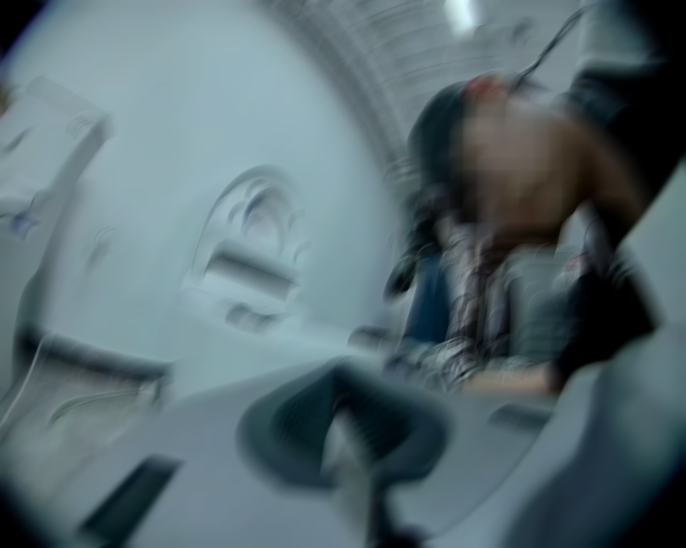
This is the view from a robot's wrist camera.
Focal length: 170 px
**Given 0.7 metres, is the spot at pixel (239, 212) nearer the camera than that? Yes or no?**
yes

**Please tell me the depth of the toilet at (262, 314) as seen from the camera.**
approx. 0.470 metres

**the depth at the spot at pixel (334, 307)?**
approx. 1.261 metres

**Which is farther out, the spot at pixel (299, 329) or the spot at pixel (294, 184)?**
the spot at pixel (294, 184)

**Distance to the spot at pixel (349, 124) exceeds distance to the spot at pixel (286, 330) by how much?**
approx. 0.881 metres

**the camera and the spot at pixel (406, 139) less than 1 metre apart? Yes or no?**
no

